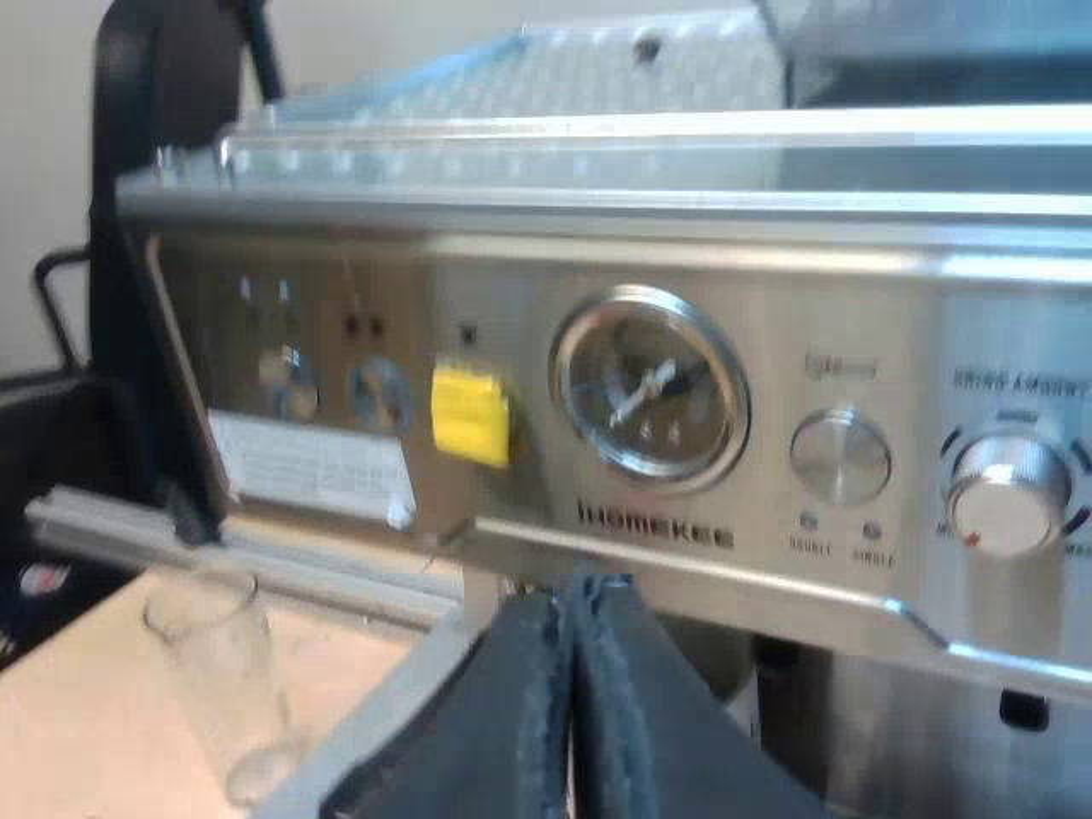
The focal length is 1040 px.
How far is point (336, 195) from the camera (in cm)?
25.9
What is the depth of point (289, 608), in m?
0.672
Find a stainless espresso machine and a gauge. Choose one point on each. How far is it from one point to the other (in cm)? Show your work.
Stainless espresso machine: at (703, 306), depth ≈ 21.6 cm
Gauge: at (650, 384), depth ≈ 23.2 cm
Gap across the image ≈ 1.8 cm
Depth gap = 23.2 - 21.6 = 1.6 cm
Straight-line distance = √(gap across the image² + depth gap²) = √(1.8² + 1.6²) = 2.4 cm
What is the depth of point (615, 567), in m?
0.261
